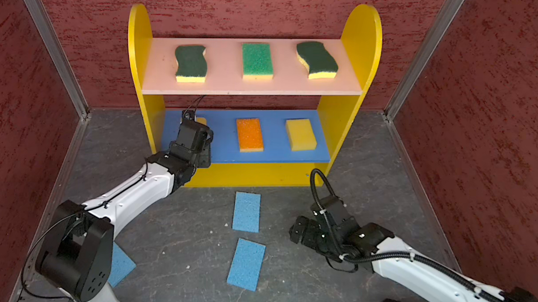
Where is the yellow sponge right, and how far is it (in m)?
(302, 137), 0.941 m
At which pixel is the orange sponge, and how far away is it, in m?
(250, 132), 0.959 m
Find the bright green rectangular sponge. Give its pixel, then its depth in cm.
(257, 65), 73.2 cm
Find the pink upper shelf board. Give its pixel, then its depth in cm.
(224, 57), 77.7 cm
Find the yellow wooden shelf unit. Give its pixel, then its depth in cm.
(140, 28), 64.0 cm
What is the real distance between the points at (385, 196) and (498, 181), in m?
0.286
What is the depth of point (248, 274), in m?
0.842
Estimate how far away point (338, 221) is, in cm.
66.1
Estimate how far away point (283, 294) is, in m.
0.829
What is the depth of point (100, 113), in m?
1.241
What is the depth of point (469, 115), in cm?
87.8
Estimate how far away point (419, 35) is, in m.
1.022
